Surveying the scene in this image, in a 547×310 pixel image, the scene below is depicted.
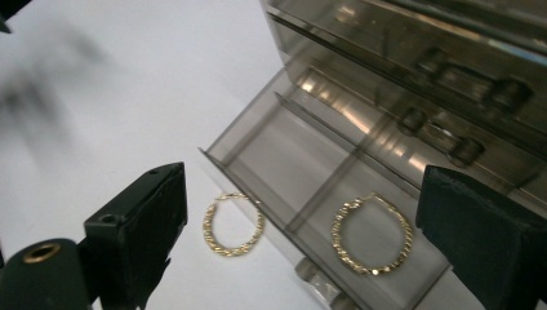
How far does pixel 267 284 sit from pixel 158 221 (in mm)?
115

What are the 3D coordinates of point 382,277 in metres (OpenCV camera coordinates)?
(0.060, 0.066, 0.152)

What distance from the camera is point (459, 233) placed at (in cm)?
7.4

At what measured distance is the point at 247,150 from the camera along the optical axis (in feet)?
0.695

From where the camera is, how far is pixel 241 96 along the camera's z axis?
0.235 m

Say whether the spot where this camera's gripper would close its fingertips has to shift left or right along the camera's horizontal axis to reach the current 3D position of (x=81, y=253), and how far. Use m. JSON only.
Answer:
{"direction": "left", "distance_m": 0.050}

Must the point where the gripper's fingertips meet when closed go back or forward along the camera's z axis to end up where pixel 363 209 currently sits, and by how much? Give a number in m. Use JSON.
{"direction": "forward", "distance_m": 0.057}

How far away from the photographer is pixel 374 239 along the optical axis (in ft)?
0.527

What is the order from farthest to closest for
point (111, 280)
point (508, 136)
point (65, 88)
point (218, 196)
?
point (65, 88), point (218, 196), point (508, 136), point (111, 280)

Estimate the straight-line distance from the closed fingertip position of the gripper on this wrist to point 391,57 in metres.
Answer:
0.064

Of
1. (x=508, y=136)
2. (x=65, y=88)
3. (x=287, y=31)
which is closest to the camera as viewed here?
(x=508, y=136)

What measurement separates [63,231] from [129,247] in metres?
0.230

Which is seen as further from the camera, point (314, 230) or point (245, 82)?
point (245, 82)

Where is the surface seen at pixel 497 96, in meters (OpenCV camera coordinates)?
(0.071, -0.019, 0.088)

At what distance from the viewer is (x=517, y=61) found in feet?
0.267

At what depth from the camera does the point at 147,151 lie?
243 mm

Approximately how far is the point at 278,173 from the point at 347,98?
0.074 m

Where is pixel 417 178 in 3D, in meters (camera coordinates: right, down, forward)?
(0.086, 0.014, 0.167)

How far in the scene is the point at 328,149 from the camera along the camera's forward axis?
0.192 meters

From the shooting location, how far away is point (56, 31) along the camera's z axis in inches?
15.22

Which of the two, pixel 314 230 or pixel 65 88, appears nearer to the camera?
pixel 314 230

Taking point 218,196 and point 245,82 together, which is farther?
point 245,82

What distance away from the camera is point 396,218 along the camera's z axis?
0.529 ft

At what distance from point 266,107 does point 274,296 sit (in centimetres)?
13.3

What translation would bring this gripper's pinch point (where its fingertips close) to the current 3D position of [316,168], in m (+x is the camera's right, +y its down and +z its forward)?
(0.021, 0.003, 0.077)

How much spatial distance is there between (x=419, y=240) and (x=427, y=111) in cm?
7.4

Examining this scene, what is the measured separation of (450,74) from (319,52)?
7.5 cm
